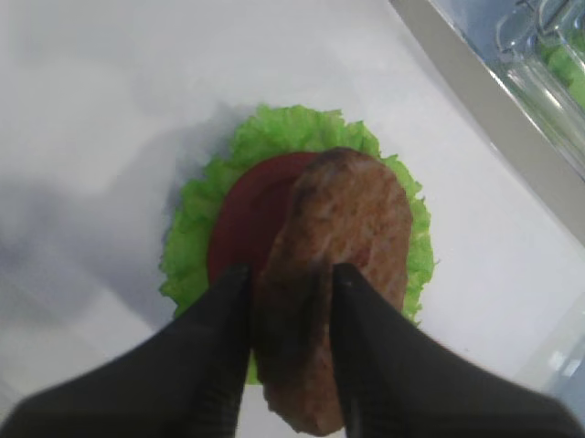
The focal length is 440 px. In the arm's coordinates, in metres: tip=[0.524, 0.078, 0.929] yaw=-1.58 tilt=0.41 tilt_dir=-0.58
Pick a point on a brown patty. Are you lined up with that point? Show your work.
Brown patty: pixel (347, 229)
Spot straight below the gripper: (294, 328)
Error right in the picture ≈ 0.016 m
Error up in the picture ≈ 0.026 m
Picture right, in the arm's axes = (cos(yaw), sin(yaw)) = (cos(-1.58), sin(-1.58)) = (-0.009, -1.000)
Picture up, in the arm's axes = (-sin(yaw), cos(yaw)) = (1.000, -0.009)
Move = error right * picture right + error up * picture up = 0.016 * (-0.009, -1.000) + 0.026 * (1.000, -0.009) = (0.026, -0.016) m
New position = tip + move = (0.524, 0.078) + (0.026, -0.016) = (0.550, 0.062) m
Distance to move = sqrt(0.026^2 + (-0.016)^2) = 0.031 m
Lined up (within 0.02 m)? 0.031 >= 0.02, so no
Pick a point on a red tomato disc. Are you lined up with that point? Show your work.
Red tomato disc: pixel (248, 224)
Spot straight below the gripper: (294, 328)
Error right in the picture ≈ -0.005 m
Error up in the picture ≈ 0.024 m
Picture right, in the arm's axes = (cos(yaw), sin(yaw)) = (cos(-1.58), sin(-1.58)) = (-0.009, -1.000)
Picture up, in the arm's axes = (-sin(yaw), cos(yaw)) = (1.000, -0.009)
Move = error right * picture right + error up * picture up = -0.005 * (-0.009, -1.000) + 0.024 * (1.000, -0.009) = (0.024, 0.005) m
New position = tip + move = (0.524, 0.078) + (0.024, 0.005) = (0.548, 0.083) m
Distance to move = sqrt(0.024^2 + 0.005^2) = 0.025 m
Lined up (within 0.02 m)? 0.025 >= 0.02, so no
